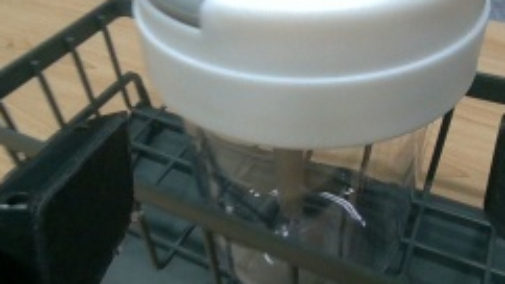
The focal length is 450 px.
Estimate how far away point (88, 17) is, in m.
0.198
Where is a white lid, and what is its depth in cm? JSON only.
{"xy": [311, 5], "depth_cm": 7.6}
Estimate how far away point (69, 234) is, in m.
0.071
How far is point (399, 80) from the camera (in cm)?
8.3
